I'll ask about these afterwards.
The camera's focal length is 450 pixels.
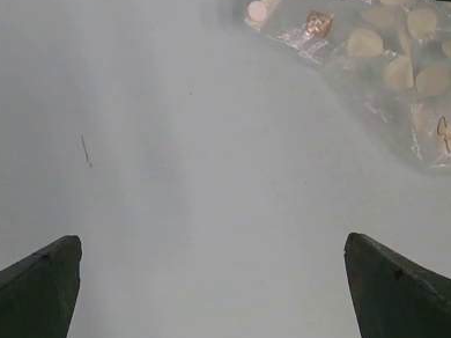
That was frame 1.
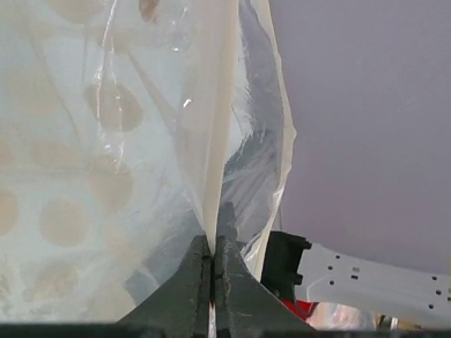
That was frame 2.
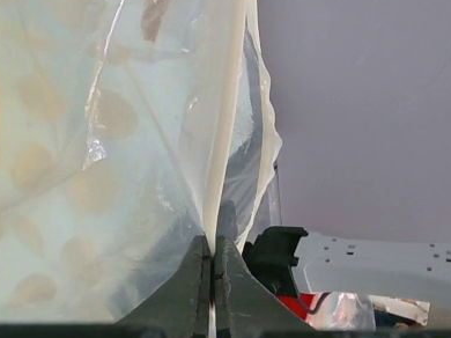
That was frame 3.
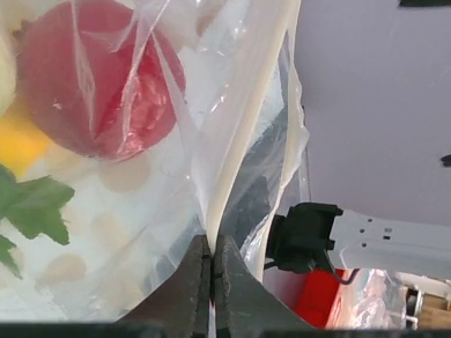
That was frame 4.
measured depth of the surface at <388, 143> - 32.0 inches.
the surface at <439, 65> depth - 27.9 inches.
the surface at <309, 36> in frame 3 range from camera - 29.0 inches.
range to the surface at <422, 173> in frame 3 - 30.6 inches.
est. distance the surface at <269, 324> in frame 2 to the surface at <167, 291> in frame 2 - 1.1 inches.
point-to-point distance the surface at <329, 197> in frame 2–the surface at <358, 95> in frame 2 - 8.4 inches.
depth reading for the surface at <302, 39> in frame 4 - 30.9 inches.
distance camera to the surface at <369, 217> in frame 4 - 21.7 inches.
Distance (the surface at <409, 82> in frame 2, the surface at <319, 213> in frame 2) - 12.1 inches.
